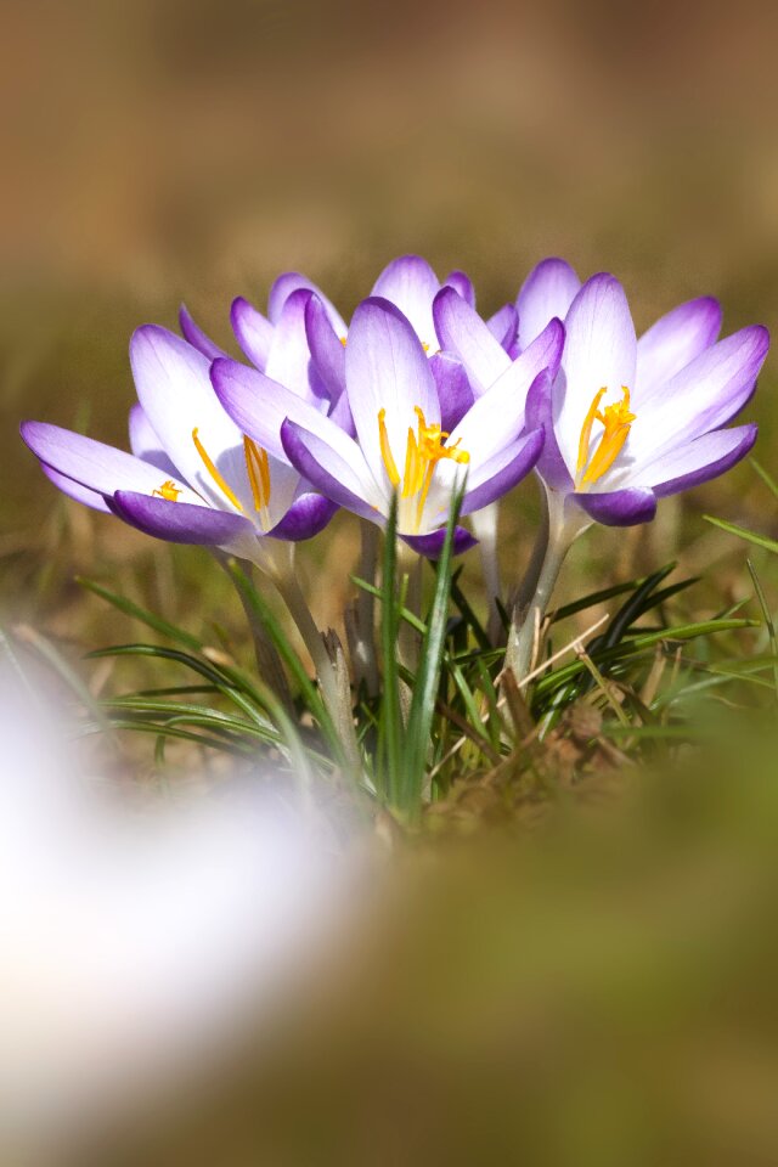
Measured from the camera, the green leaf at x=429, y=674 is 31 centimeters away.
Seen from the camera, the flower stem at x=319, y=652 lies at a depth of 33 centimeters.
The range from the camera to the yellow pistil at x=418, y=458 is 32 centimeters.
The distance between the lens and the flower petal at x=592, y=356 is 33 centimeters.
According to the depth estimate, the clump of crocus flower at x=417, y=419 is 32 centimeters from the camera.
